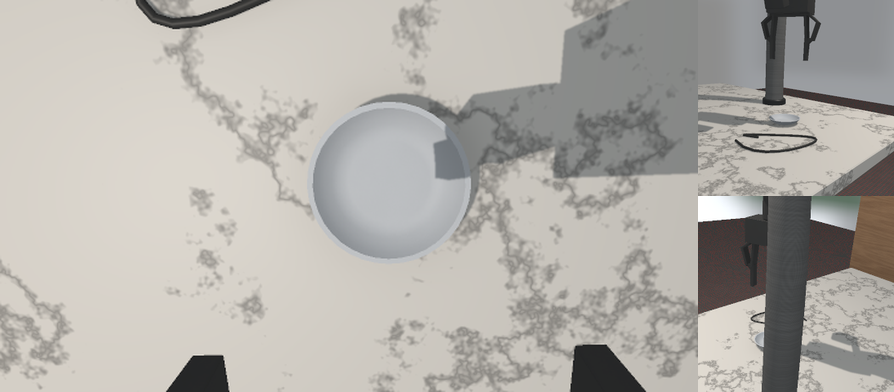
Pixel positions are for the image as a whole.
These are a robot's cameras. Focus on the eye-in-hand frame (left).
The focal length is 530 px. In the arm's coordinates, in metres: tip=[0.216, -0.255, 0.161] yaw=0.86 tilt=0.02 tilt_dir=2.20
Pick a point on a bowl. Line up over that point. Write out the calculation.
Bowl: pixel (389, 182)
Where the gripper would land: (393, 213)
Gap right in the picture ≈ -0.002 m
Gap up in the picture ≈ 0.017 m
Picture right, in the arm's axes = (cos(yaw), sin(yaw)) = (cos(0.86), sin(0.86)) = (0.652, 0.758)
Picture up, in the arm's axes = (-sin(yaw), cos(yaw)) = (-0.758, 0.652)
Move = gap right × picture right + gap up × picture up = -0.002 × (0.652, 0.758) + 0.017 × (-0.758, 0.652) = (-0.014, 0.010) m
Target = tip + move = (0.216, -0.255) + (-0.014, 0.010) = (0.202, -0.245) m
Distance to move = √((-0.014)² + 0.010²) = 0.017 m
Lined up before the move (within 0.02 m)? 0.017 < 0.02, so yes
